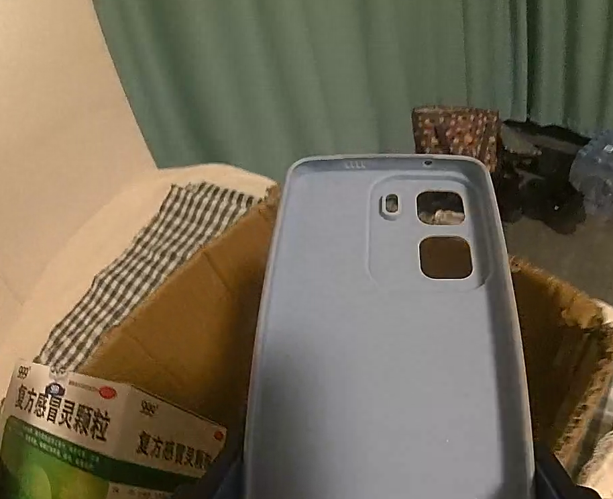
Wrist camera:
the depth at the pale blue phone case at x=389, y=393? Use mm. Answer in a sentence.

The estimated depth of the pale blue phone case at x=389, y=393 from the camera is 100 mm.

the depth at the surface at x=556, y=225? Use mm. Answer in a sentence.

The estimated depth of the surface at x=556, y=225 from the camera is 1148 mm.

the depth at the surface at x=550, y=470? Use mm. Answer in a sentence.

The estimated depth of the surface at x=550, y=470 from the camera is 76 mm.

